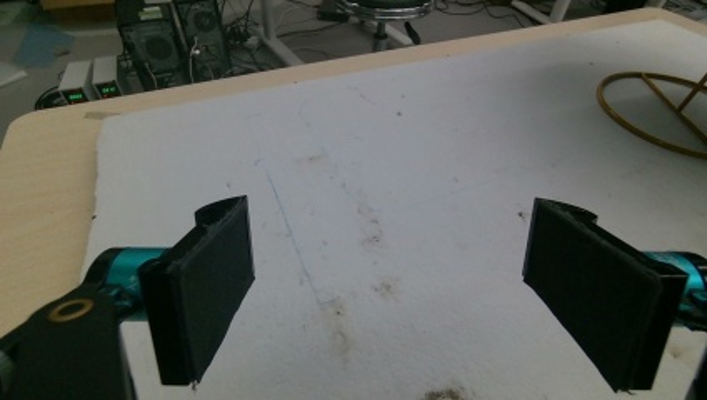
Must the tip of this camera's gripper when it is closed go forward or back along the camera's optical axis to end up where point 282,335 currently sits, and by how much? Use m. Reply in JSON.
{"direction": "forward", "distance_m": 0.092}

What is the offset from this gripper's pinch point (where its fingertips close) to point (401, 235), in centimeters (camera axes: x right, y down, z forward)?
(2.5, 2.0, 14.6)

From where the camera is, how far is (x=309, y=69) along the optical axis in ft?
1.485

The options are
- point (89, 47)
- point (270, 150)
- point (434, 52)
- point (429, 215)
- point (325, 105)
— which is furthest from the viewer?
point (89, 47)

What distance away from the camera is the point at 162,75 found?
142.2cm

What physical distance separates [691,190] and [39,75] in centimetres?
245.2

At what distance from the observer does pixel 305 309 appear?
0.709 ft

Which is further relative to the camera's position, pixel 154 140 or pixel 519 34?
pixel 519 34

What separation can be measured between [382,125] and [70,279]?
10.84 inches

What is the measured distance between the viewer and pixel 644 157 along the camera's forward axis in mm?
332

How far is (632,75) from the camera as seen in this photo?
1.451 ft

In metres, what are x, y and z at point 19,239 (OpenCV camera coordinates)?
(-0.241, 0.029, 0.260)

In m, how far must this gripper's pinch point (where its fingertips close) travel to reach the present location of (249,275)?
0.044

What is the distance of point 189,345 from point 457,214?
9.36 inches

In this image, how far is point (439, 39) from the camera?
2.192m

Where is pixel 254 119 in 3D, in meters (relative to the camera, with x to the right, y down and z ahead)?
(-0.095, -0.078, 0.353)

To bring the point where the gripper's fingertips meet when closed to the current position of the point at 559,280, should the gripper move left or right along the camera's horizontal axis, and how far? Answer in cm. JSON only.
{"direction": "right", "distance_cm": 3.9}

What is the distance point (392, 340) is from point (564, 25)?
0.612m

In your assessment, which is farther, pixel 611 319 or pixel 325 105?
pixel 325 105

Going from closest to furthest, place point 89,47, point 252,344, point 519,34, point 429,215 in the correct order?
point 252,344 → point 429,215 → point 519,34 → point 89,47

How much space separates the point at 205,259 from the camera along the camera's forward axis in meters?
0.072

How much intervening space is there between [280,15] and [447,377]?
8.236ft

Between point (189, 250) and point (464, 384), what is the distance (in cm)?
17.5

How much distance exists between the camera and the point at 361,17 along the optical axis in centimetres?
107.9

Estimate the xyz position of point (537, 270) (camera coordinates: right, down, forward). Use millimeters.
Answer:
(49, 19, 95)

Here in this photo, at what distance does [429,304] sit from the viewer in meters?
0.222

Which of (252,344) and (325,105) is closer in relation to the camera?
(252,344)
